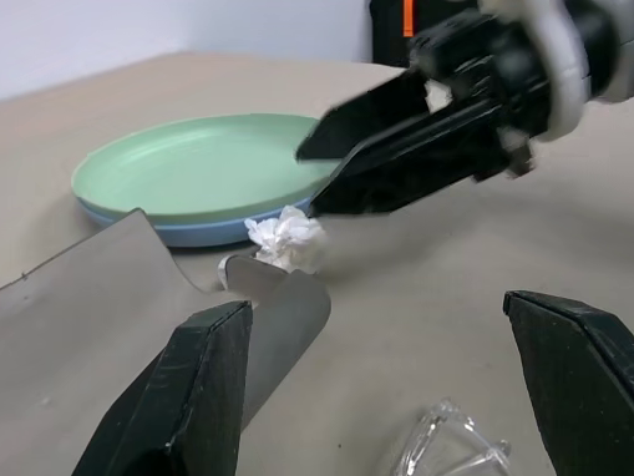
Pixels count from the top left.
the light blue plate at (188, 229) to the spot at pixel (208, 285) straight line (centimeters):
4.0
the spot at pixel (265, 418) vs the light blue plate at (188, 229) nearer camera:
spot at pixel (265, 418)
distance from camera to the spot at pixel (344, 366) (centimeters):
20.7
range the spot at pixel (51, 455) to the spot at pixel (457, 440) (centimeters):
14.9
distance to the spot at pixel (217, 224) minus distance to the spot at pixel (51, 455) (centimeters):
10.9
